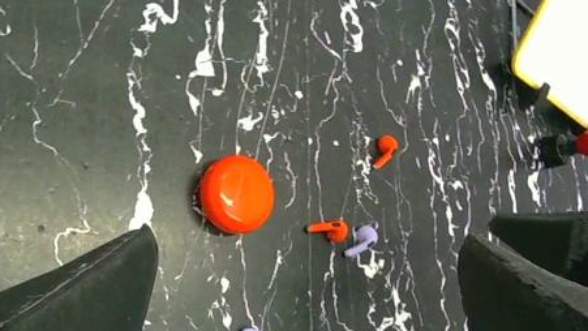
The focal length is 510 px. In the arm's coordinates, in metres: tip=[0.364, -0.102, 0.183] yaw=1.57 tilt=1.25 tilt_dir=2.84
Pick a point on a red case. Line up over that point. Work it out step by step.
Red case: pixel (236, 193)
Where the gripper would land: (99, 273)
Error right in the image ≈ 0.069 m
Error up in the image ≈ 0.051 m
Image right, in the arm's axes = (cos(yaw), sin(yaw)) = (cos(1.57), sin(1.57)) = (0.001, 1.000)
Image up, in the arm's axes = (-sin(yaw), cos(yaw)) = (-1.000, 0.001)
Move = error right × image right + error up × image up = 0.069 × (0.001, 1.000) + 0.051 × (-1.000, 0.001) = (-0.051, 0.069) m
Goal = tip + move = (0.364, -0.102) + (-0.051, 0.069) = (0.313, -0.033) m
Length of the move = √((-0.051)² + 0.069²) = 0.086 m
Already lined up (within 0.02 m)? 0.086 ≥ 0.02, so no
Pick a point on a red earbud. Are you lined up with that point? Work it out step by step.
Red earbud: pixel (385, 149)
Where the gripper would land: (99, 273)
Error right in the image ≈ 0.222 m
Error up in the image ≈ 0.116 m
Image right, in the arm's axes = (cos(yaw), sin(yaw)) = (cos(1.57), sin(1.57)) = (0.001, 1.000)
Image up, in the arm's axes = (-sin(yaw), cos(yaw)) = (-1.000, 0.001)
Move = error right × image right + error up × image up = 0.222 × (0.001, 1.000) + 0.116 × (-1.000, 0.001) = (-0.116, 0.222) m
Goal = tip + move = (0.364, -0.102) + (-0.116, 0.222) = (0.248, 0.120) m
Length of the move = √((-0.116)² + 0.222²) = 0.250 m
Lined up (within 0.02 m)? 0.250 ≥ 0.02, so no
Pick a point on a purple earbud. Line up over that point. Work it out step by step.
Purple earbud: pixel (360, 241)
Where the gripper would land: (99, 273)
Error right in the image ≈ 0.193 m
Error up in the image ≈ 0.035 m
Image right, in the arm's axes = (cos(yaw), sin(yaw)) = (cos(1.57), sin(1.57)) = (0.001, 1.000)
Image up, in the arm's axes = (-sin(yaw), cos(yaw)) = (-1.000, 0.001)
Move = error right × image right + error up × image up = 0.193 × (0.001, 1.000) + 0.035 × (-1.000, 0.001) = (-0.035, 0.193) m
Goal = tip + move = (0.364, -0.102) + (-0.035, 0.193) = (0.329, 0.091) m
Length of the move = √((-0.035)² + 0.193²) = 0.196 m
Already lined up (within 0.02 m)? 0.196 ≥ 0.02, so no
